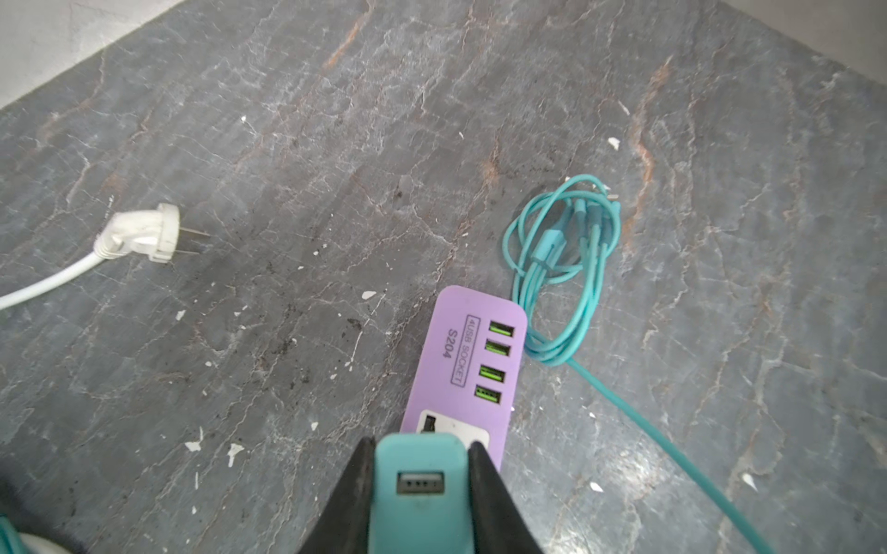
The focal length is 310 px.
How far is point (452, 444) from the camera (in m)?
0.081
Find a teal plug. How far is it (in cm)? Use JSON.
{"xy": [419, 494], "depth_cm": 7.7}
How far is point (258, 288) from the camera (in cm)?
20.6
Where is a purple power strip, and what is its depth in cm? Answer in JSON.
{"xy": [472, 354], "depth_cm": 15.8}
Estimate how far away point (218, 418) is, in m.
0.182
